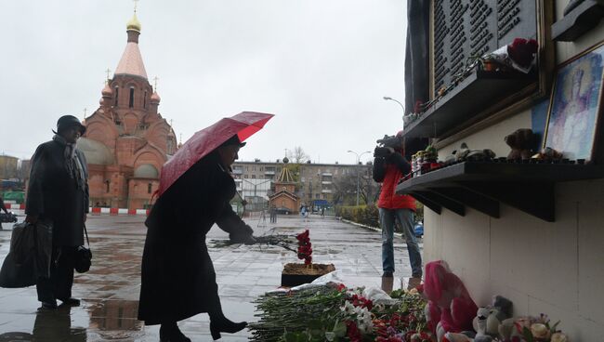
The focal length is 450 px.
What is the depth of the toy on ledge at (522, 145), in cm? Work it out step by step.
Endpoints: (504, 140), (536, 140)
True span ≈ 17.2 cm
Span in the image = 536 - 504 = 32 px
Depth = focal length × true span / span in the image = 450 × 17.2 / 32 = 241.9 cm
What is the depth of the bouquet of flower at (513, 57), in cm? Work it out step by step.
Endpoints: (482, 56), (532, 67)
True span ≈ 28.5 cm
Span in the image = √((532 - 482)² + (67 - 56)²) = 51 px
Depth = focal length × true span / span in the image = 450 × 28.5 / 51 = 251.5 cm
